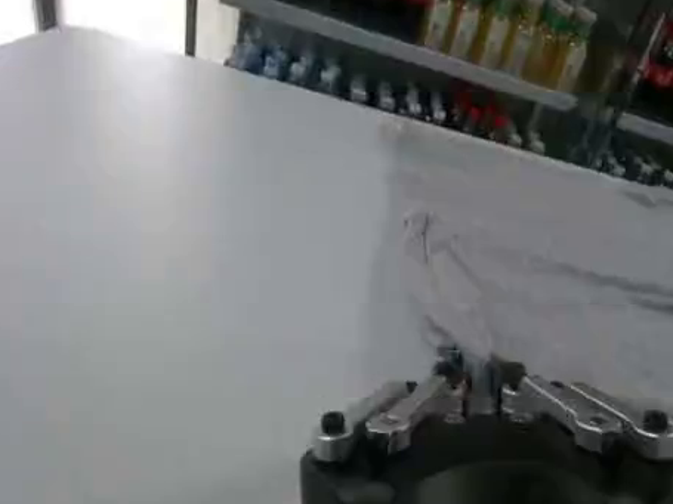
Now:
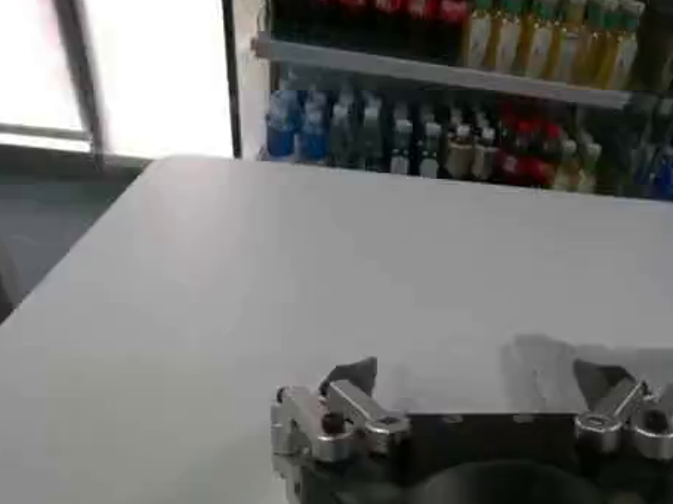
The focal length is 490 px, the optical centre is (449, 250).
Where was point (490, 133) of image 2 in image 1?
[441, 115]
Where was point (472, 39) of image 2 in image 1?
[432, 21]
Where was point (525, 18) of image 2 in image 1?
[485, 9]
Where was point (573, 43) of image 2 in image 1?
[527, 41]
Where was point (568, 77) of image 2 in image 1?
[519, 73]
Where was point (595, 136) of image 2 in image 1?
[541, 135]
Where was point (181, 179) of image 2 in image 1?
[83, 45]
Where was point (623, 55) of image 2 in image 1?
[573, 60]
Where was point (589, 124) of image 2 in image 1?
[538, 126]
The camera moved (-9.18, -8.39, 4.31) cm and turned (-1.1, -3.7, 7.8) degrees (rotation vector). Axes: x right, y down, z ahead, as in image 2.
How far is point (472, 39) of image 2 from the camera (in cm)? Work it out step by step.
In image 1: (432, 21)
Lens distortion: small
Corrected for the turn = (432, 21) rotated by (1.1, 3.7, -7.8) degrees = (432, 12)
Parallax in x = 432 − 472 = -40 px
Pixels from centre = 432 − 449 = -17 px
Depth = (focal length × move right − pixels from centre × move ahead) ÷ parallax = (490 × (-9.18) − (-17) × 4.31) ÷ (-40) = (-4498.2 − (-73.27)) ÷ (-40) = -4424.93 ÷ (-40) = 110.6 cm
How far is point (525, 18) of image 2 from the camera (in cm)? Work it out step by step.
In image 1: (485, 9)
Lens distortion: small
Corrected for the turn = (485, 9) rotated by (1.1, 3.7, -7.8) degrees = (483, -9)
Parallax in x = 483 − 525 = -42 px
Pixels from centre = 483 − 449 = 34 px
Depth = (focal length × move right − pixels from centre × move ahead) ÷ parallax = (490 × (-9.18) − 34 × 4.31) ÷ (-42) = (-4498.2 − 146.54) ÷ (-42) = -4644.74 ÷ (-42) = 110.6 cm
